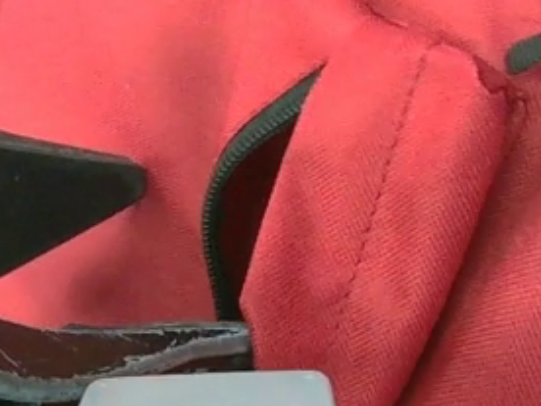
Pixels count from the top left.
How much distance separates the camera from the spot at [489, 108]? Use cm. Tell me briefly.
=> From the lens, the spot at [489, 108] is about 18 centimetres away.
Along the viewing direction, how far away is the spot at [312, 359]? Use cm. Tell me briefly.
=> The camera is separated from the spot at [312, 359] by 20 centimetres.
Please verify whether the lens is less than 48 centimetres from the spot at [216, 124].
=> yes
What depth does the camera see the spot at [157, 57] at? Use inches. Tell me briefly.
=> From the viewpoint of this photo, the spot at [157, 57] is 10 inches away.
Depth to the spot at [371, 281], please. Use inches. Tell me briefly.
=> Relative to the camera, the spot at [371, 281] sits at a depth of 8 inches.
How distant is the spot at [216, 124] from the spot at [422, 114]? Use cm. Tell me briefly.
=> The Euclidean distance from the spot at [422, 114] to the spot at [216, 124] measures 7 centimetres.
